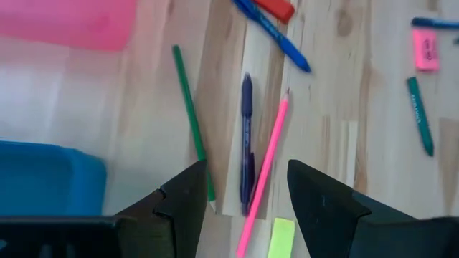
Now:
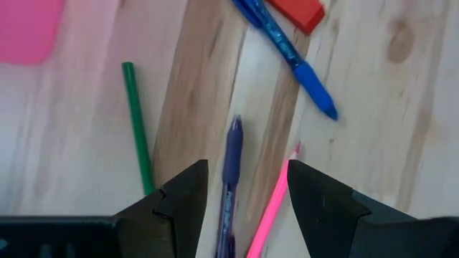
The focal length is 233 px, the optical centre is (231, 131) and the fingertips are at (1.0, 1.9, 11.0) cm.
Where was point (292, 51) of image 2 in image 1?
[277, 32]
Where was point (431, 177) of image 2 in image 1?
[378, 107]
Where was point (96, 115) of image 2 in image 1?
[157, 81]
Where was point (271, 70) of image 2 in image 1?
[265, 46]
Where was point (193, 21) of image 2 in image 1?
[214, 19]
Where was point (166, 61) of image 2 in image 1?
[199, 44]
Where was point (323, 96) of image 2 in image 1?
[300, 58]
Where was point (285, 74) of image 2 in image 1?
[274, 48]
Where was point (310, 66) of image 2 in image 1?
[290, 41]
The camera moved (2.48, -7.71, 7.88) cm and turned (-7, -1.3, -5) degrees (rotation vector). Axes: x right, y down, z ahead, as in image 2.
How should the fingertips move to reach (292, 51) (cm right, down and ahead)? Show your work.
In image 1: (277, 32)
Lens distortion: small
Without the rotation = (277, 32) rotated by (7, 1.3, 5) degrees = (296, 1)
Parallax in y = 1 - 51 = -50 px
Pixels from centre = 1 - 131 = -130 px
Depth = (focal length * move down - pixels from centre * move ahead) / parallax = (233 * (-7.71) - (-130) * 7.88) / (-50) = (-1796.43 - (-1024.4)) / (-50) = -772.03 / (-50) = 15.4 cm
Right of the camera = (x - centre x) * depth / focal length = (292 - 231) * 15.4 / 233 = 4.0 cm
Down from the camera = (y - centre y) * depth / focal length = (51 - 131) * 15.4 / 233 = -5.3 cm
Offset = (right, down, depth) - fingertips = (4.0, -5.3, 15.4) - (1.0, 1.9, 11.0) = (3.0, -7.2, 4.4) cm
Is that point where the fingertips would close? no
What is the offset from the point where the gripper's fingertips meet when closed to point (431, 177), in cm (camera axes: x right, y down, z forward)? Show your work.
In image 1: (378, 107)
Lens distortion: small
Without the rotation = (378, 107) rotated by (7, 1.3, 5) degrees = (391, 91)
Parallax in y = 91 - 177 = -86 px
Pixels from centre = 91 - 131 = -40 px
Depth = (focal length * move down - pixels from centre * move ahead) / parallax = (233 * (-7.71) - (-40) * 7.88) / (-86) = (-1796.43 - (-315.2)) / (-86) = -1481.23 / (-86) = 17.2 cm
Right of the camera: about 15.0 cm
Down from the camera: about 3.5 cm
Offset = (right, down, depth) - fingertips = (15.0, 3.5, 17.2) - (1.0, 1.9, 11.0) = (14.0, 1.6, 6.2) cm
Is that point where the fingertips would close? no
